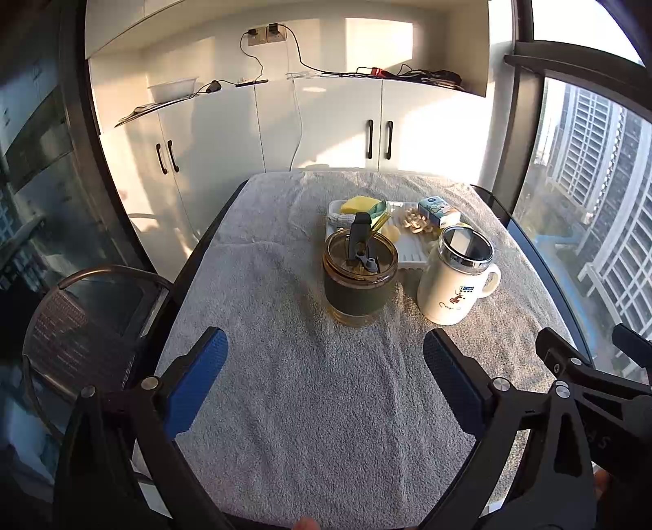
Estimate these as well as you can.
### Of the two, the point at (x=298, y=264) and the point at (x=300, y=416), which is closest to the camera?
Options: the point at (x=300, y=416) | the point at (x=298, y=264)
the point at (x=300, y=416)

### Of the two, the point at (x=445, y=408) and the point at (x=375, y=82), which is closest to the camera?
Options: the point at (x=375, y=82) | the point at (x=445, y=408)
the point at (x=445, y=408)

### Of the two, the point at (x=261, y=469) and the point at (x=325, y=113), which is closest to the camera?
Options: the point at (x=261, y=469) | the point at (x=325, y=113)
the point at (x=261, y=469)

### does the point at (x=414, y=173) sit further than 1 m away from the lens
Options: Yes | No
No

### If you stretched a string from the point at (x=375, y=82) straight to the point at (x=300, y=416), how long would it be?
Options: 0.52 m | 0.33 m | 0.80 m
0.80 m

